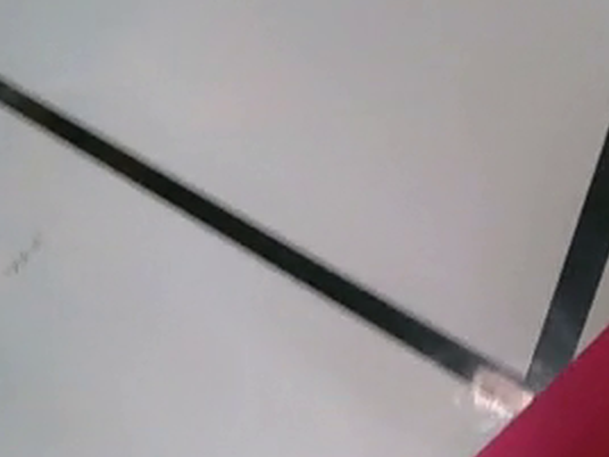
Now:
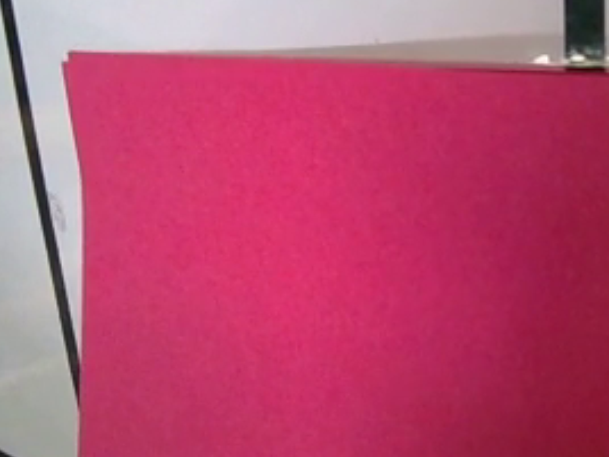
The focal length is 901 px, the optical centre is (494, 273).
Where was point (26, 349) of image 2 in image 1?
[473, 70]
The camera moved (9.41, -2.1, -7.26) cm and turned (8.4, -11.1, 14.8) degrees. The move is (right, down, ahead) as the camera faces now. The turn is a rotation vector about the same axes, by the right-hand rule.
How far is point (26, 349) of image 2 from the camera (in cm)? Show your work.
Match in image 1: (473, 70)
Lens distortion: small
Without the rotation = (473, 70) rotated by (-8.4, 11.1, -14.8) degrees = (612, 193)
Parallax in x = 612 − 26 = 586 px
Pixels from centre = 612 − 494 = 118 px
Depth = (focal length × move right − pixels from centre × move ahead) ÷ parallax = (901 × 9.41 − 118 × (-7.26)) ÷ 586 = (8478.41 − (-856.68)) ÷ 586 = 9335.09 ÷ 586 = 15.9 cm
